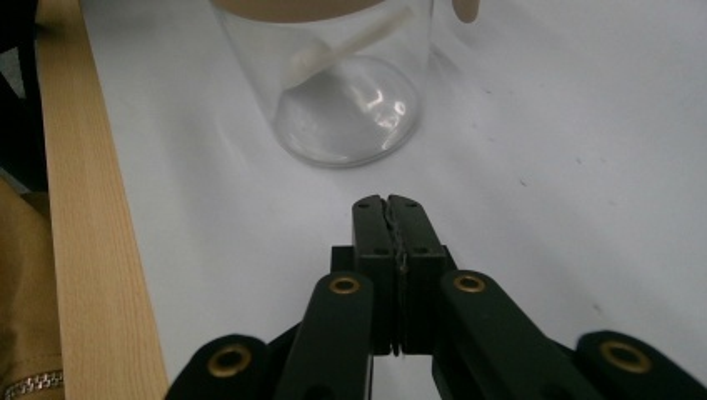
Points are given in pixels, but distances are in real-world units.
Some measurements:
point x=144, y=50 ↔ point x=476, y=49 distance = 8 inches.
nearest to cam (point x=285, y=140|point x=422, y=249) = Point x=422, y=249.
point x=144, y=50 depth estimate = 9 inches.
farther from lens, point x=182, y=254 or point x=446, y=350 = Point x=182, y=254.
